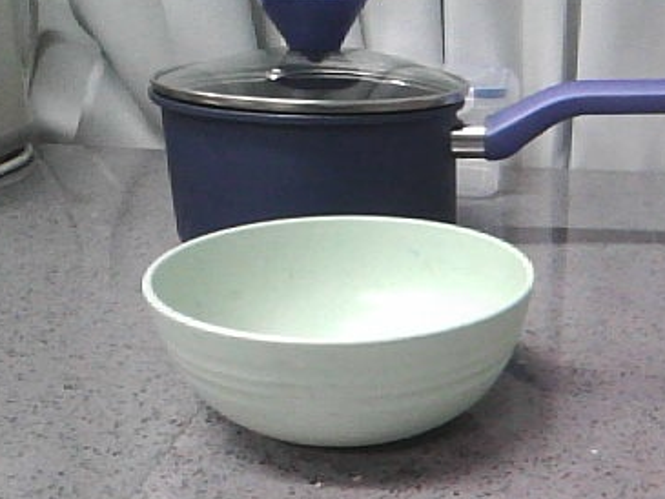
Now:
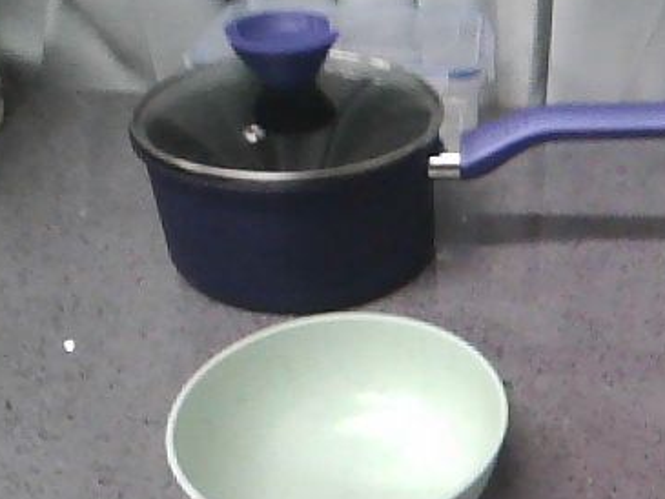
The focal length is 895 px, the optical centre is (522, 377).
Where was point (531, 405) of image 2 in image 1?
[558, 347]
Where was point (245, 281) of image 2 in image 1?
hidden
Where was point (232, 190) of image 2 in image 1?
[246, 122]
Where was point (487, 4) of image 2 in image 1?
[512, 65]
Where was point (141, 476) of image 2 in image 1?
[112, 385]
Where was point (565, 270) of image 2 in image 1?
[593, 260]
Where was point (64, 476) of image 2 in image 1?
[26, 382]
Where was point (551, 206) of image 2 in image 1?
[576, 222]
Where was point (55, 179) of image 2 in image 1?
[71, 194]
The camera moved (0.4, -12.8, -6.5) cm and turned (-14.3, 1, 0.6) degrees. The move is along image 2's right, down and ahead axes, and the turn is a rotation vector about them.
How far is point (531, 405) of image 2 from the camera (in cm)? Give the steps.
Same point in image 1: (558, 347)
Lens distortion: small
Corrected for the turn = (558, 347) rotated by (14.3, -1, -0.6) degrees = (542, 116)
Shift in y = 116 - 405 = -289 px
Pixels from centre = 116 - 377 = -261 px
Depth = (focal length * move down - pixels from centre * move ahead) / shift = (895 * (-12.8) - (-261) * (-6.5)) / (-289) = (-11456 - 1696.5) / (-289) = -13152.5 / (-289) = 45.5 cm
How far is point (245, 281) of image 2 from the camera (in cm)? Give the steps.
Same point in image 1: hidden, so can't triangulate
Depth ≈ 48.8 cm
